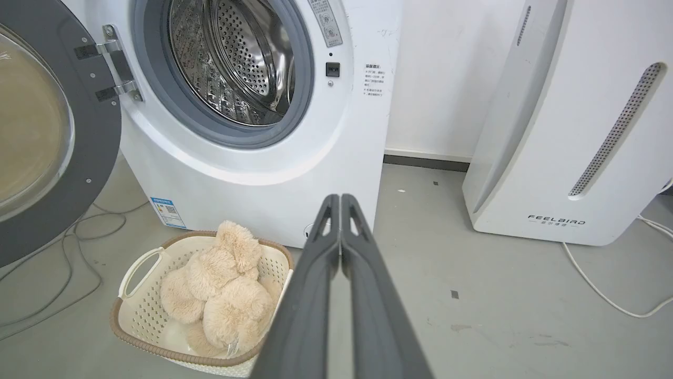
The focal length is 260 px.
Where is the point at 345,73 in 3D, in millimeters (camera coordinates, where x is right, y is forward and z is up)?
(16, 410, 180)

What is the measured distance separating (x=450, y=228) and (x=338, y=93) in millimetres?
572

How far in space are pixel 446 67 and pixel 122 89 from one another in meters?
0.86

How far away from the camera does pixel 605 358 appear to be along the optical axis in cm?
48.6

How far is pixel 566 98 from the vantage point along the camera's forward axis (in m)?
0.48

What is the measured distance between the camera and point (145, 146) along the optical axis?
570 millimetres

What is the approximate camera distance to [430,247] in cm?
73.1

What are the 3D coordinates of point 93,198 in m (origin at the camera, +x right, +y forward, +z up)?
(-0.462, 0.476, -0.024)

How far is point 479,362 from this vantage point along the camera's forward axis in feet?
1.63

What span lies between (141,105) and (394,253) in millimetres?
697

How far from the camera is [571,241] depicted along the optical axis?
70.4 centimetres

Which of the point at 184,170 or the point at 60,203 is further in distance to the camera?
the point at 184,170

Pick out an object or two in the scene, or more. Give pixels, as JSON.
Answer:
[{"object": "white cable", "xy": [597, 288]}]

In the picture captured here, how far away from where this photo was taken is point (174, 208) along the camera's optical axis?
27.05 inches

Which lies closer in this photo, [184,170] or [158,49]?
[158,49]

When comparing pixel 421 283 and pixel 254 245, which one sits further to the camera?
pixel 421 283

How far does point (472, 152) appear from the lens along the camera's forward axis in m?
0.96

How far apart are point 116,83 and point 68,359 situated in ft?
1.88
